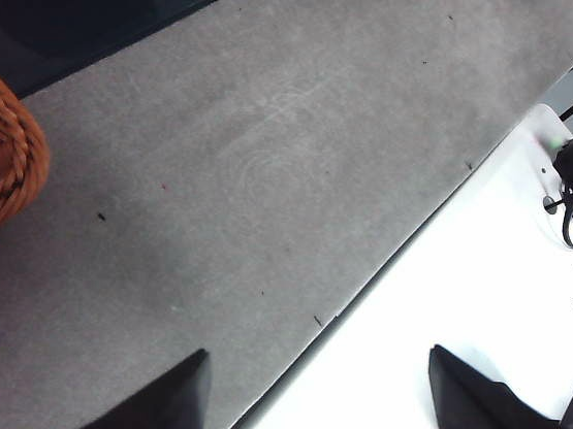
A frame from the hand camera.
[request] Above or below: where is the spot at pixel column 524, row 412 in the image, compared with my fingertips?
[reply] Below.
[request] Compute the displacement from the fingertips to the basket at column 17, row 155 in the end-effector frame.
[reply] Left: 5.7in / up: 1.3in / forward: 4.7in.
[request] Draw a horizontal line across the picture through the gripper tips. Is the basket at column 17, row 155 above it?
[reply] Yes.
